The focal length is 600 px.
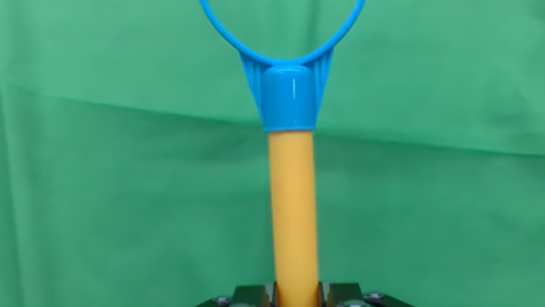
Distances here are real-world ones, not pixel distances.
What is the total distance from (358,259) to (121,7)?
0.654 feet

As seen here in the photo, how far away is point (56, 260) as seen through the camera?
0.321m

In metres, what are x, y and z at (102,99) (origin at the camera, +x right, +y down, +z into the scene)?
(-0.095, -0.030, 0.344)

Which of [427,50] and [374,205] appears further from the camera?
[427,50]

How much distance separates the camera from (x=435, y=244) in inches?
12.85

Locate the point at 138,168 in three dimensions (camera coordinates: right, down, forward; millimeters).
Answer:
(-73, 8, 334)

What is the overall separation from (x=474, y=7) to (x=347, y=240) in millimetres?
165

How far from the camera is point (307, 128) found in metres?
0.162

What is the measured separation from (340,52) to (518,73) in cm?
10.7

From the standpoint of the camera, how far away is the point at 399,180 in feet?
1.100

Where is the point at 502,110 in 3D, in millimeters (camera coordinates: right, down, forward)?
(135, -25, 347)

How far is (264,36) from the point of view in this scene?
35.6 centimetres

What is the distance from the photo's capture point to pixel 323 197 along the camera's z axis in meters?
0.332

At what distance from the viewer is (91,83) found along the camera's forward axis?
0.347 m

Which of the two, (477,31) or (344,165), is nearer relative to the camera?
(344,165)

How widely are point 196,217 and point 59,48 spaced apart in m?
0.126

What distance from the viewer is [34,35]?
1.159 feet

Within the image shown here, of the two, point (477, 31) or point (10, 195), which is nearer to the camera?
point (10, 195)

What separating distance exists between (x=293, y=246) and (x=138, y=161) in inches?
7.56

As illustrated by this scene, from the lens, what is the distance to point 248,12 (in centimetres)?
36.0

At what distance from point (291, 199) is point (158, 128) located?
19.4 centimetres
